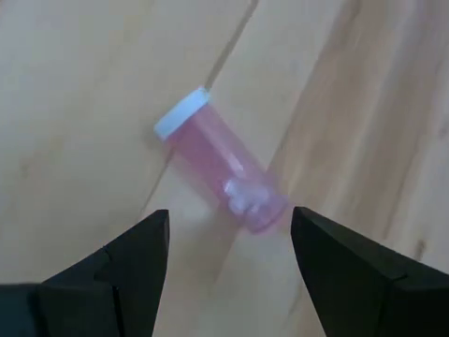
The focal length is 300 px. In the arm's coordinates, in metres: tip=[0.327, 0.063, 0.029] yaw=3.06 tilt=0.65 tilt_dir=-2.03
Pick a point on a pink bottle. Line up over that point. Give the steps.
Pink bottle: pixel (193, 129)
Spot straight below the gripper: (205, 226)
Error right in the image ≈ -0.010 m
Error up in the image ≈ 0.040 m
Image right, in the arm's axes = (cos(yaw), sin(yaw)) = (cos(3.06), sin(3.06)) = (-0.997, 0.082)
Image up, in the arm's axes = (-sin(yaw), cos(yaw)) = (-0.082, -0.997)
Move = error right · image right + error up · image up = -0.010 · (-0.997, 0.082) + 0.040 · (-0.082, -0.997) = (0.007, -0.041) m
Target = tip + move = (0.327, 0.063) + (0.007, -0.041) = (0.334, 0.022) m
Length of the move = √(0.007² + (-0.041)²) = 0.042 m
Lined up to begin with (within 0.02 m)? 0.042 ≥ 0.02, so no
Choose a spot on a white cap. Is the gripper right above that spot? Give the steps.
White cap: pixel (193, 102)
Spot straight below the gripper: (205, 226)
Error right in the image ≈ -0.013 m
Error up in the image ≈ 0.049 m
Image right, in the arm's axes = (cos(yaw), sin(yaw)) = (cos(3.06), sin(3.06)) = (-0.997, 0.082)
Image up, in the arm's axes = (-sin(yaw), cos(yaw)) = (-0.082, -0.997)
Move = error right · image right + error up · image up = -0.013 · (-0.997, 0.082) + 0.049 · (-0.082, -0.997) = (0.009, -0.050) m
Target = tip + move = (0.327, 0.063) + (0.009, -0.050) = (0.336, 0.013) m
Length of the move = √(0.009² + (-0.050)²) = 0.051 m
Lined up (within 0.02 m)? 0.051 ≥ 0.02, so no
